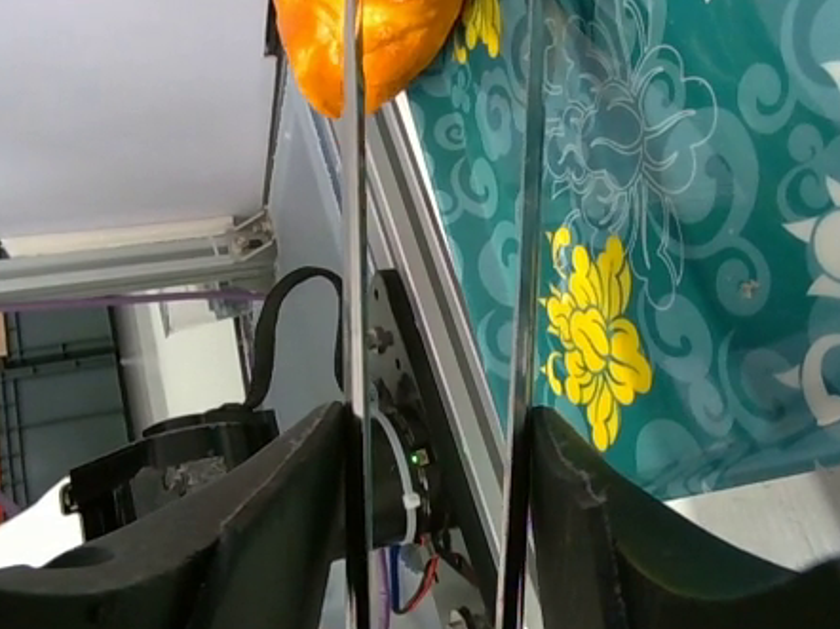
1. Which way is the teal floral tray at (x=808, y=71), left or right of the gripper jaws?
The teal floral tray at (x=808, y=71)? right.
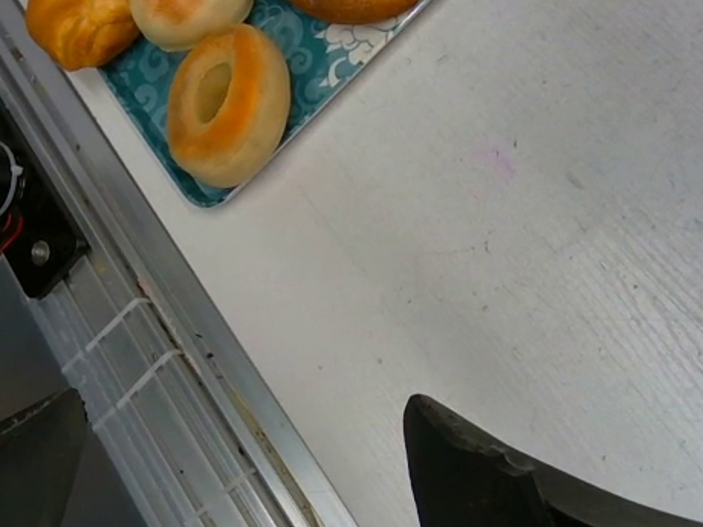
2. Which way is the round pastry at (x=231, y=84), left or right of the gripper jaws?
The round pastry at (x=231, y=84)? left.
